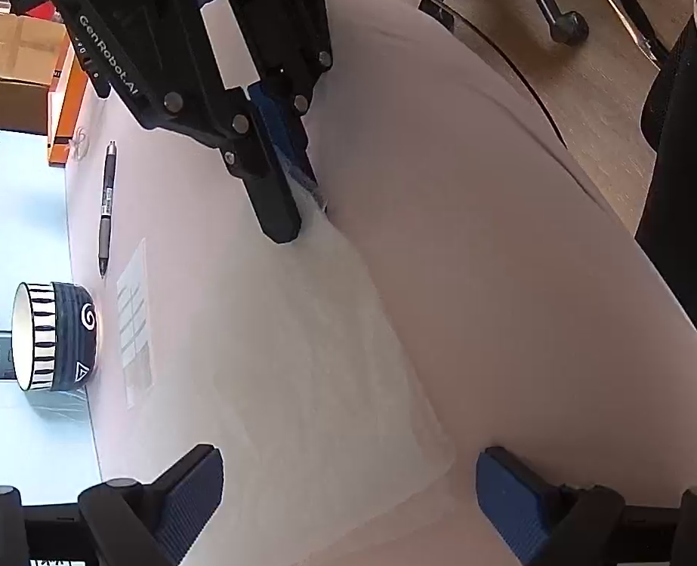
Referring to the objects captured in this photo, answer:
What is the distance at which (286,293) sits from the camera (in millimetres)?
256

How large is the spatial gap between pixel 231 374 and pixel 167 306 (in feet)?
0.36

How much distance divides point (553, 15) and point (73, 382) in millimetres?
951

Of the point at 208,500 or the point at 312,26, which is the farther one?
the point at 312,26

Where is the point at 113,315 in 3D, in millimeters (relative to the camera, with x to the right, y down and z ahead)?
(-220, 28, 500)

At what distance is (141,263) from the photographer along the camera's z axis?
0.44 metres

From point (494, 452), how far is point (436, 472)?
36 mm

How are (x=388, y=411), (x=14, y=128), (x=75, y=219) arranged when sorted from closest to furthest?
1. (x=388, y=411)
2. (x=75, y=219)
3. (x=14, y=128)

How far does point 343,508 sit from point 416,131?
0.481 feet

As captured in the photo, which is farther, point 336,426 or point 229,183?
point 229,183

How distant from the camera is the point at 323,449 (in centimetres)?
22.4

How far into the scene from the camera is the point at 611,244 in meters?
0.14

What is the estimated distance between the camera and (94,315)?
21.14 inches

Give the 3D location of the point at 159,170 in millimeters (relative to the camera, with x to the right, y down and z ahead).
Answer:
(-146, -89, 419)

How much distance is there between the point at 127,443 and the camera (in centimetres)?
45.1

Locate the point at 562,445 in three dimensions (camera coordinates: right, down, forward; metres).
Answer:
(0.059, 0.044, 0.142)

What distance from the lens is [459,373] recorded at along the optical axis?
0.17 m

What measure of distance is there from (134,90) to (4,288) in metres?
0.59

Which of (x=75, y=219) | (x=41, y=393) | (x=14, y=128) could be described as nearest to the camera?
(x=41, y=393)

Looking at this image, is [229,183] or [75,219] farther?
[75,219]

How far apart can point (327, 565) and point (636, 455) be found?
5.61 inches

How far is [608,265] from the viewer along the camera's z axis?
0.14 m

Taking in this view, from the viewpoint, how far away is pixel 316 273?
0.24 meters
